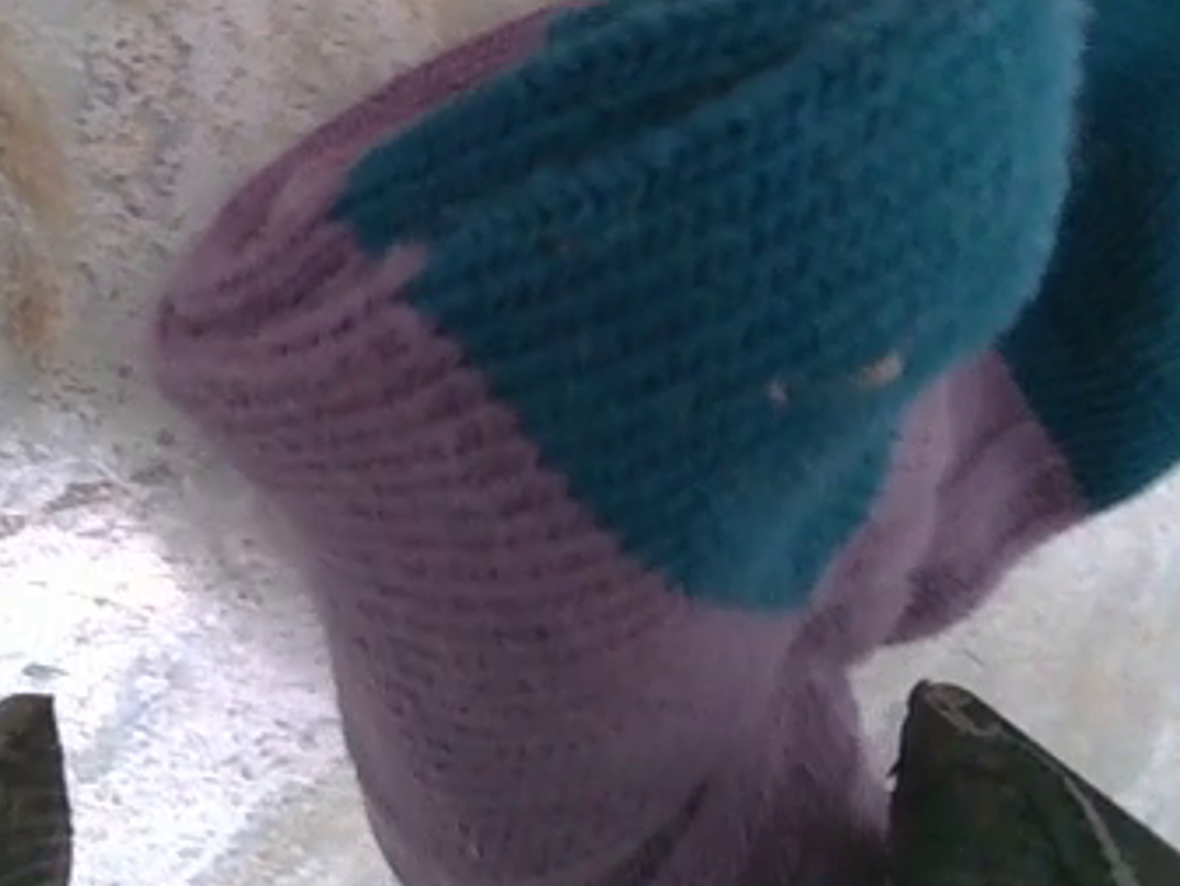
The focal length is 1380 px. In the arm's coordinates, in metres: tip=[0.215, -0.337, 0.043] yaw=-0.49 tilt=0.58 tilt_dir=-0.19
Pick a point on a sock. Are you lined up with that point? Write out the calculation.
Sock: at (660, 365)
Spot straight below the gripper: (269, 551)
Error right in the image ~ 0.008 m
Error up in the image ~ 0.030 m
Image right, in the arm's axes = (cos(yaw), sin(yaw)) = (cos(-0.49), sin(-0.49)) = (0.882, -0.471)
Image up, in the arm's axes = (-sin(yaw), cos(yaw)) = (0.471, 0.882)
Move = error right * image right + error up * image up = 0.008 * (0.882, -0.471) + 0.030 * (0.471, 0.882) = (0.021, 0.023) m
Goal = tip + move = (0.215, -0.337) + (0.021, 0.023) = (0.236, -0.314) m
Distance to move = sqrt(0.021**2 + 0.023**2) = 0.031 m
Lined up (within 0.02 m)? 0.031 >= 0.02, so no
